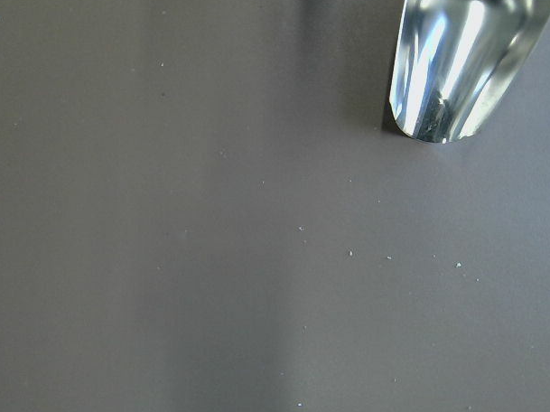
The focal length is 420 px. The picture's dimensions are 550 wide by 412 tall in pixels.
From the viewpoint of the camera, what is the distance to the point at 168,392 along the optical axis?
32.2 cm

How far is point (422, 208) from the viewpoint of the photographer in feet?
1.029

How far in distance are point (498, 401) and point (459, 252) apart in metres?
0.113

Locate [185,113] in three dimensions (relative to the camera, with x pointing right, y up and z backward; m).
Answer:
(-0.070, 0.073, -0.329)

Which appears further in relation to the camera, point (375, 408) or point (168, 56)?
point (168, 56)

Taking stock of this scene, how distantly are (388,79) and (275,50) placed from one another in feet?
0.295

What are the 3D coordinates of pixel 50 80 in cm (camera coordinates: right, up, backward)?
(-18.1, 10.1, -33.8)

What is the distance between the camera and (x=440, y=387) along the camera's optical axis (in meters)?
0.308

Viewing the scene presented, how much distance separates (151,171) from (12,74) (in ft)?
0.463

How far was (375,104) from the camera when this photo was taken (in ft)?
1.046

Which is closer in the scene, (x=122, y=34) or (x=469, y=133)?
(x=469, y=133)

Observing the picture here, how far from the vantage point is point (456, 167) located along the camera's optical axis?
12.32 inches

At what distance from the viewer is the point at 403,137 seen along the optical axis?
0.316 meters

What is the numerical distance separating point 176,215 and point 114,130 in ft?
0.277

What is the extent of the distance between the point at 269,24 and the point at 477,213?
21.5 centimetres

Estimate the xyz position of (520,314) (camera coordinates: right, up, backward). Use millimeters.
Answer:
(182, -81, -306)

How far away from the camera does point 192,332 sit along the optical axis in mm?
322

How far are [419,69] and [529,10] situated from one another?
87 mm

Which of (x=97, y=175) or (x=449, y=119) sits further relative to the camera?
(x=97, y=175)

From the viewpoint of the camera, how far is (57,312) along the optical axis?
1.086 ft

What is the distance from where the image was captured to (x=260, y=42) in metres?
0.327
